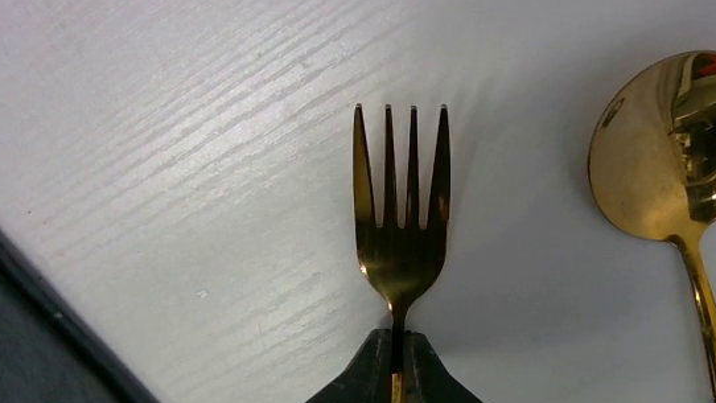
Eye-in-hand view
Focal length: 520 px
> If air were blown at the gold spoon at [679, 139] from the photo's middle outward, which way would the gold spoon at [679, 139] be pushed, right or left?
Right
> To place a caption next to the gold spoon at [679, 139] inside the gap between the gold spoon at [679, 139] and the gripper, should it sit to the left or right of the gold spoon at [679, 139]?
Left
